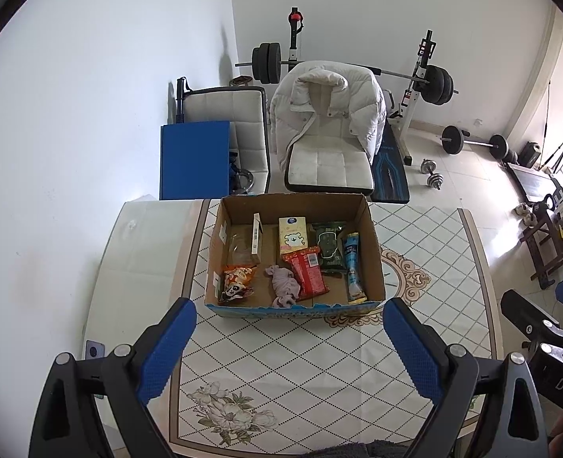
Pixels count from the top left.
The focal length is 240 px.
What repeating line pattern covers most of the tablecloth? A diamond lattice
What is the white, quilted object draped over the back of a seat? It is a puffy jacket.
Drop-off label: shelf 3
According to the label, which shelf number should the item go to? The item should go to shelf 3.
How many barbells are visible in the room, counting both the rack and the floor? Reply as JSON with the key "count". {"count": 2}
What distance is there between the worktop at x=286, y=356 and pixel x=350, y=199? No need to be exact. Approximately 39 cm
